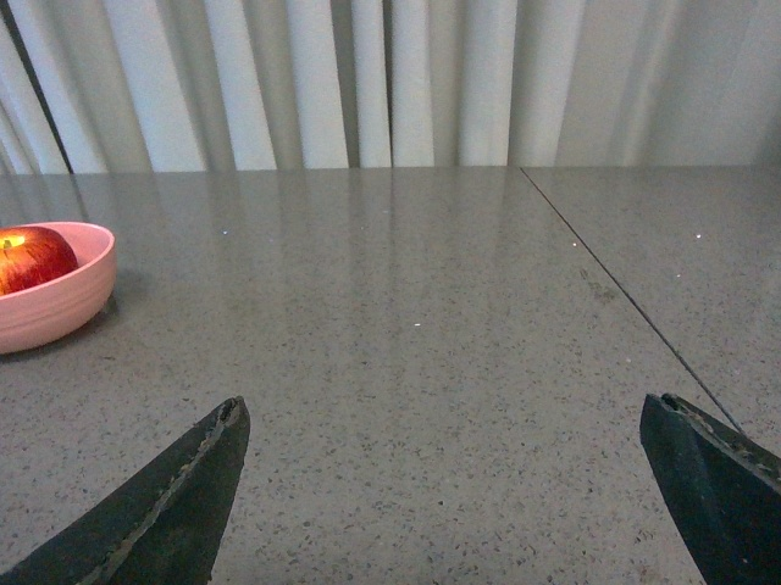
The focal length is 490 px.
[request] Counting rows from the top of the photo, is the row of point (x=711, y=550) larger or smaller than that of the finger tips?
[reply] Larger.
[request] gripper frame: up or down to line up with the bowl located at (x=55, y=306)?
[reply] Down.
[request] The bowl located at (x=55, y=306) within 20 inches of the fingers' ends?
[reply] Yes.
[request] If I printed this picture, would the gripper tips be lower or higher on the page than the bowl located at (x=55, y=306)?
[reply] Lower.
